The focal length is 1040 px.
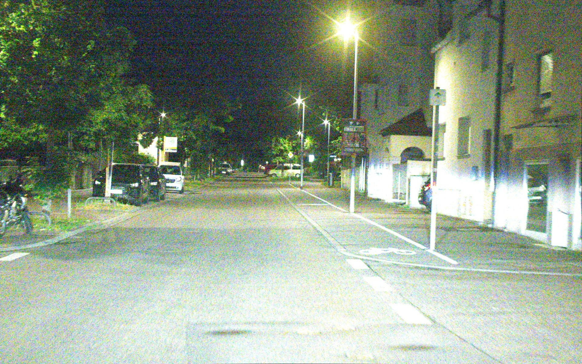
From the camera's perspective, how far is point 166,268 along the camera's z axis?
15.5 metres

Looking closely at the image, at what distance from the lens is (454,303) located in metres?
11.8

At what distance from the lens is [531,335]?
9.59 metres

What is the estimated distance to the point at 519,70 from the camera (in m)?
25.2

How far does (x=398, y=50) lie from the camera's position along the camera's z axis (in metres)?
47.3

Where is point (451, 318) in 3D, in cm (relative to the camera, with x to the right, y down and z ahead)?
(167, 143, 1066)

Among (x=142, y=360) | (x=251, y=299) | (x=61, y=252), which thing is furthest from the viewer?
(x=61, y=252)

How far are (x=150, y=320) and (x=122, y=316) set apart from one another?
1.33ft

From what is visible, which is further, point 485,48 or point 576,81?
point 485,48

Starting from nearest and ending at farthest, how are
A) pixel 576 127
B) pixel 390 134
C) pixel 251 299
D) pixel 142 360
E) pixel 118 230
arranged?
pixel 142 360, pixel 251 299, pixel 576 127, pixel 118 230, pixel 390 134

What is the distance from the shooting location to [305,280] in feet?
45.7

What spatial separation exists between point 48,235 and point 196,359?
12.9 metres

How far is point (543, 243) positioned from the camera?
20.6m

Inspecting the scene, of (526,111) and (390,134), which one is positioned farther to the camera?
(390,134)

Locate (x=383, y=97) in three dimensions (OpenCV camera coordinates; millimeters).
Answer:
(4634, -3916, 50832)

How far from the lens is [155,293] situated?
12.5m

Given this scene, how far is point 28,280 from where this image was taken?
44.8ft

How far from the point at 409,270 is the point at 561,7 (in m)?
8.56

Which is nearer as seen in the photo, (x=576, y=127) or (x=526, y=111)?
(x=576, y=127)

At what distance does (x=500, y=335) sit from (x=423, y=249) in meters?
9.25

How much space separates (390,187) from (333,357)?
4048 cm

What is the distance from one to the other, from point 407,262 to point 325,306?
540 cm

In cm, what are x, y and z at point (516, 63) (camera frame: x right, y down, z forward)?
(552, -277, 2525)
